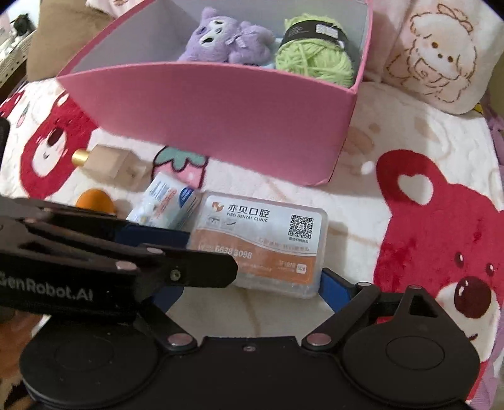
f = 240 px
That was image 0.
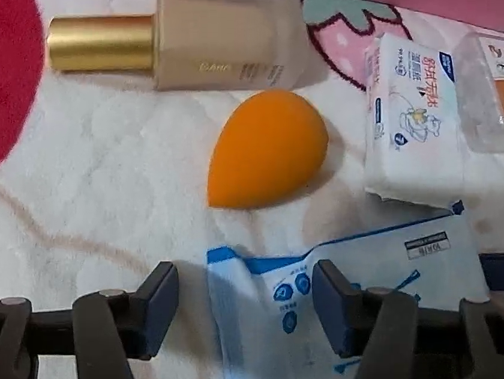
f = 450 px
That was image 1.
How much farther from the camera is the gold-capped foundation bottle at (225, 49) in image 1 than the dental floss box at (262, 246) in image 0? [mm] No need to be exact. 45 mm
